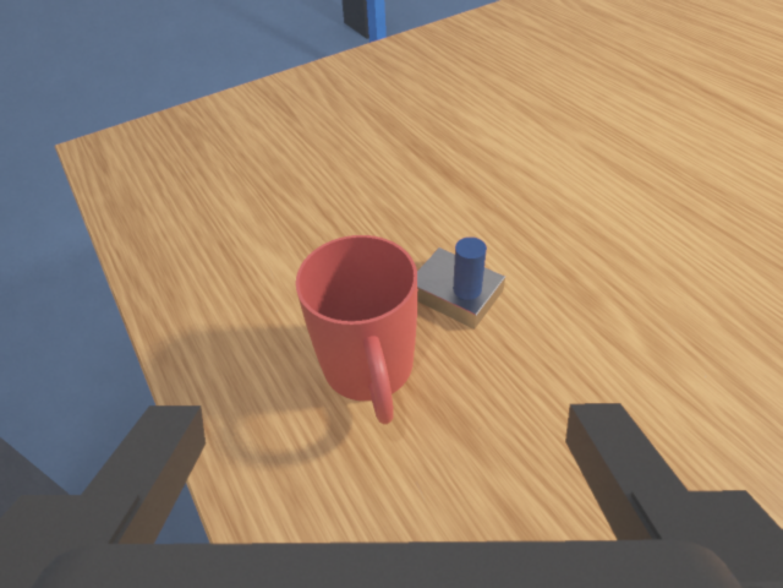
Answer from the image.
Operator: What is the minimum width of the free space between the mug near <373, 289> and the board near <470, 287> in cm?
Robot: 3.4 centimeters
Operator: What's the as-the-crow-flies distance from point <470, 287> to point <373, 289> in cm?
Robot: 7.2 centimeters
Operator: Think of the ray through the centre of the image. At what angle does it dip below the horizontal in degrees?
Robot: 49°
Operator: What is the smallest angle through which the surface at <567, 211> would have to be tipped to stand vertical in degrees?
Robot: 90°
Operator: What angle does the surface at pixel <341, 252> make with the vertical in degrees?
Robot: 1°
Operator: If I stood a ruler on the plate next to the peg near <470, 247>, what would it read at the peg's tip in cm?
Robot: 4.4 centimeters
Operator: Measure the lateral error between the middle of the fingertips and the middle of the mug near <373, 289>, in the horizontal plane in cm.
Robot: 16.1 centimeters
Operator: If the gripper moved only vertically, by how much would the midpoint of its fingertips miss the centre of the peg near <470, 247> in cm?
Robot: 21.9 centimeters
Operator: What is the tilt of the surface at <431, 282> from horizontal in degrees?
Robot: 0°
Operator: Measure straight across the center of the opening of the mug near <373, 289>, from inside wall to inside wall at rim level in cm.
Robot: 7.0 centimeters
